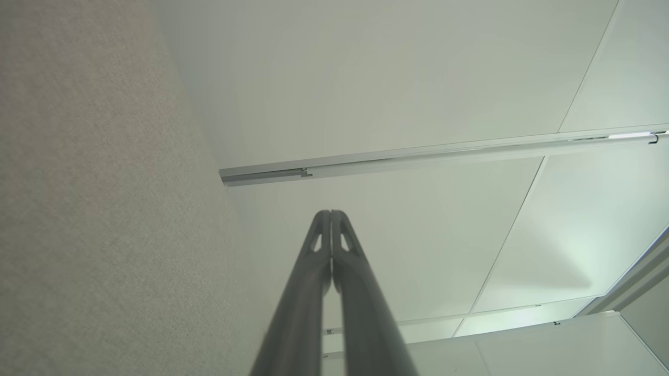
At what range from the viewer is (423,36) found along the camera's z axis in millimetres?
540

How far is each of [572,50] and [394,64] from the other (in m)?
0.41

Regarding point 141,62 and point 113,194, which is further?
point 141,62

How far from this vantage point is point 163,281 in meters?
0.23

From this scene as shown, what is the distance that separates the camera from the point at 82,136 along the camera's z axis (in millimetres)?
164

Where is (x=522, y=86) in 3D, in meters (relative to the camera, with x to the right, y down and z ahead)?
(0.455, -0.230, 0.608)

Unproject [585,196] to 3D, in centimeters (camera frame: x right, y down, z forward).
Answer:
(81.1, 4.4, 80.3)

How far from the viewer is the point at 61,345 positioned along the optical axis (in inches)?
5.40

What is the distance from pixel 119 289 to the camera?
180 mm

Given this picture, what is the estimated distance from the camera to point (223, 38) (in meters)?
0.52

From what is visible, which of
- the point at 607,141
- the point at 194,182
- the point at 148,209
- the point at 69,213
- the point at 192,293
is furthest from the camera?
the point at 607,141

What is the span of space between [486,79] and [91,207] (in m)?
0.72

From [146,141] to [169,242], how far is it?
9.6 centimetres

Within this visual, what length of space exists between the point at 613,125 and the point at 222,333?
102.8cm

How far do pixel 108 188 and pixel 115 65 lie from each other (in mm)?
101

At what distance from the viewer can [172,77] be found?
0.29 m

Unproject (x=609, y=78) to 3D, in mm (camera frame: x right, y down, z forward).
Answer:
(675, -255, 596)

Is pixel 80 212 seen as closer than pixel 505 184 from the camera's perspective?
Yes

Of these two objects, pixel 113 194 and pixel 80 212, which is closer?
pixel 80 212

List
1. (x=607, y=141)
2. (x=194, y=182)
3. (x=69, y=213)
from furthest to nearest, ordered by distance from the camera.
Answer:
(x=607, y=141)
(x=194, y=182)
(x=69, y=213)

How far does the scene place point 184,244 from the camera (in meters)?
0.27

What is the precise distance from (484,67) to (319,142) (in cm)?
42.1

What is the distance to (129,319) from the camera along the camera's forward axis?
18.6 centimetres
